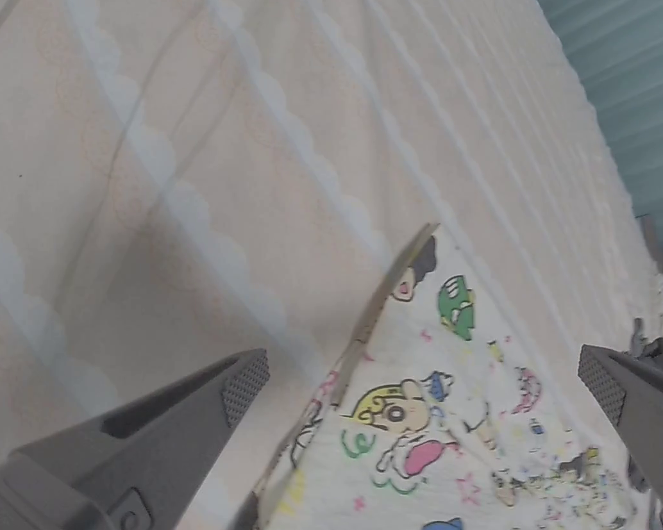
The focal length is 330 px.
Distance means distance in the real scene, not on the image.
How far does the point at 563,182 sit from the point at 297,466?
0.54m

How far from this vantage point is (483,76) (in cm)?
33.5

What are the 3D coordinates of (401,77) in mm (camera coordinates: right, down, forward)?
(53, -155, 244)

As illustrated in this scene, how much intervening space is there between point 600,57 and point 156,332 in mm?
1540

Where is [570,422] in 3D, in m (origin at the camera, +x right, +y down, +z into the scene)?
(0.278, 0.214, 0.335)

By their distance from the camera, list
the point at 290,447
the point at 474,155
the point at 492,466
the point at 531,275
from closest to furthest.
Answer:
1. the point at 290,447
2. the point at 492,466
3. the point at 474,155
4. the point at 531,275

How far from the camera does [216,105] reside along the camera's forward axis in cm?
15.6

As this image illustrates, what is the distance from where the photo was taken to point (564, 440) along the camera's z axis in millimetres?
286

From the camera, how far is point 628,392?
61 millimetres

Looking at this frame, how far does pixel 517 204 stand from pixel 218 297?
0.32 m

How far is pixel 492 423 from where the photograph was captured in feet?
0.76

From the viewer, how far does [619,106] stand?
3.050ft

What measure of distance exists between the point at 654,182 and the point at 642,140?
0.27m

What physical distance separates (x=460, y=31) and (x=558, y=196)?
289mm

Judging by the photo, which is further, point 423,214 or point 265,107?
point 423,214

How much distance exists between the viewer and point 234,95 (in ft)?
0.53

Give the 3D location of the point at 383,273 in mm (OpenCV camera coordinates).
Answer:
(32, 6, 206)

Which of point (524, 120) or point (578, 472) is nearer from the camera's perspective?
point (578, 472)

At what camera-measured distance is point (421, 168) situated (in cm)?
24.2

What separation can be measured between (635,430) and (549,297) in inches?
13.21

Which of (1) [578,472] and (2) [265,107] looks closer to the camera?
(2) [265,107]

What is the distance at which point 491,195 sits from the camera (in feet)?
0.97

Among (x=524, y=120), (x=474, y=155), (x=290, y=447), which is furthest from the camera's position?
(x=524, y=120)
